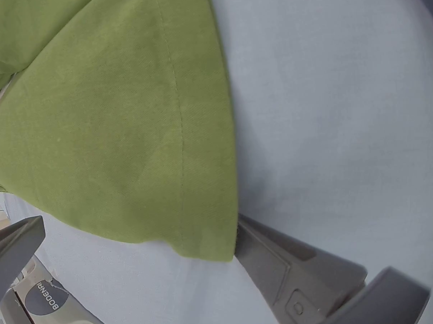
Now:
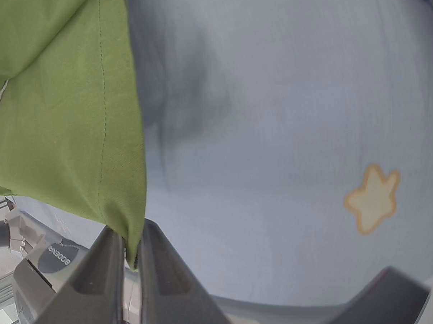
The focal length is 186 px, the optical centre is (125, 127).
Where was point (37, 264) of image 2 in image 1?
[24, 300]
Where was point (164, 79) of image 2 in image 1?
[199, 212]
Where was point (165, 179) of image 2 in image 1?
[173, 295]
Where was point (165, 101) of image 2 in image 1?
[194, 234]
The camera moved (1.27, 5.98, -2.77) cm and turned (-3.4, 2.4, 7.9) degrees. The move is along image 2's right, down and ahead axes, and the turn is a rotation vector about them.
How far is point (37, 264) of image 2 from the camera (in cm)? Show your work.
Same point in image 1: (24, 300)
Lens distortion: too large to triangulate
Estimated depth ≈ 24.4 cm
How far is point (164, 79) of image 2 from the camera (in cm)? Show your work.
Same point in image 1: (199, 212)
Lens distortion: too large to triangulate
Estimated depth ≈ 11.2 cm
